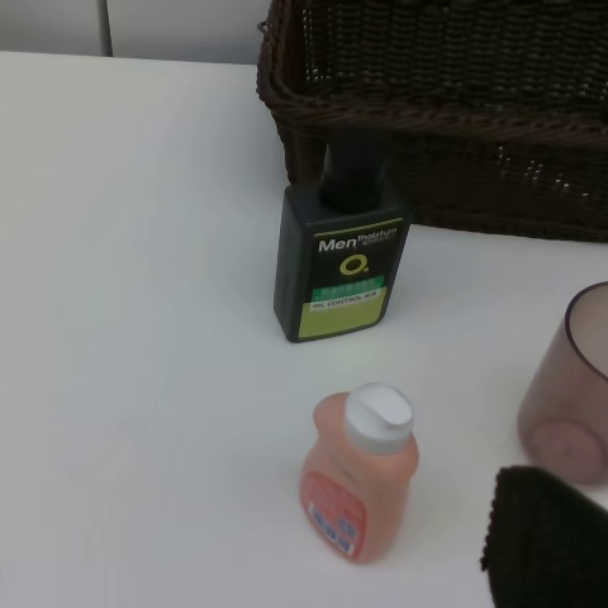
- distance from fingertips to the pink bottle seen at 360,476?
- roughly 227 millimeters
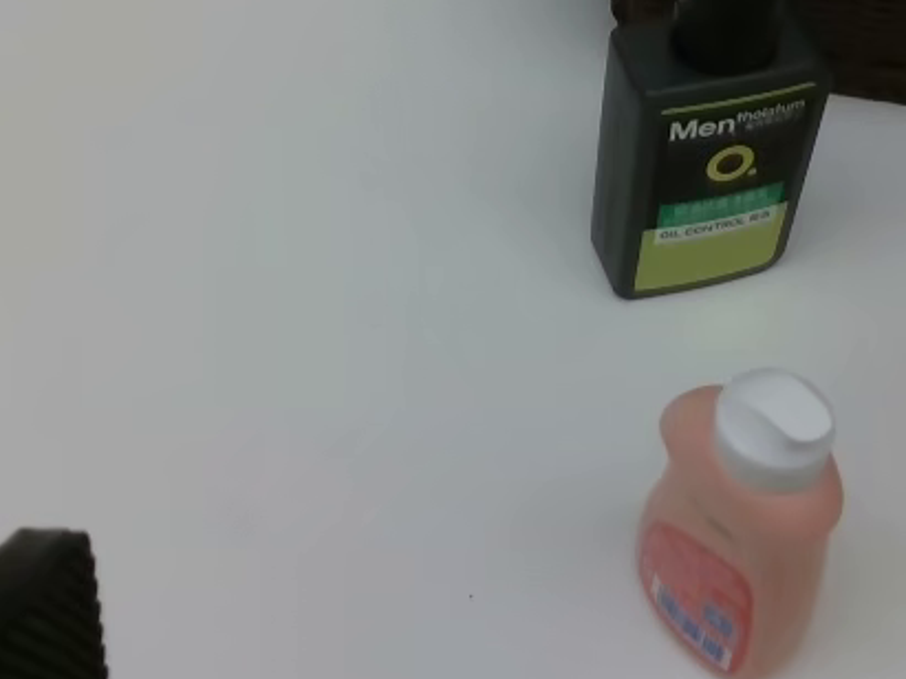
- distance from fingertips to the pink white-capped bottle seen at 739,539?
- roughly 271 millimeters
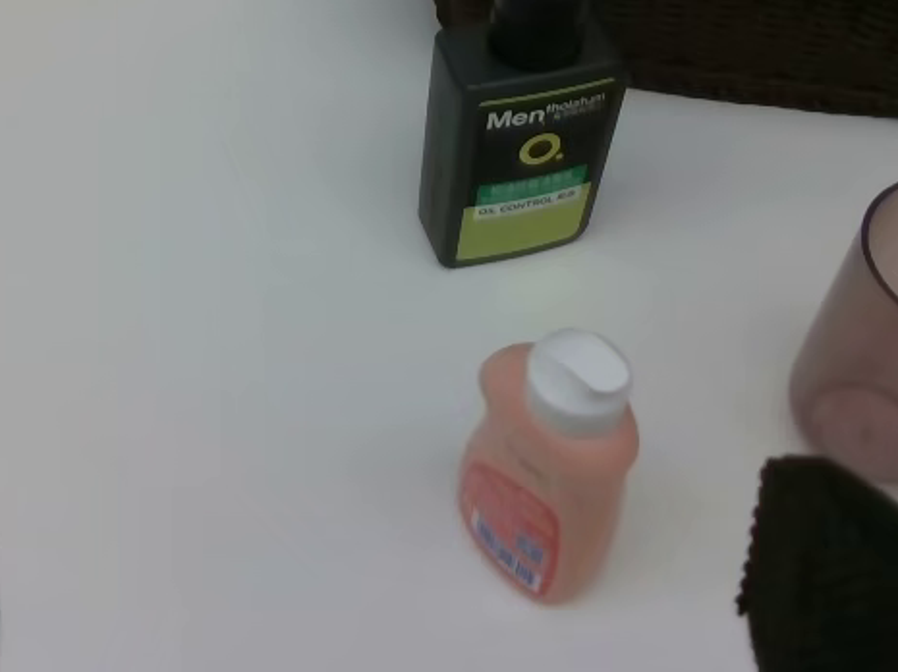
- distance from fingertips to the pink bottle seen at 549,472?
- roughly 269 millimeters
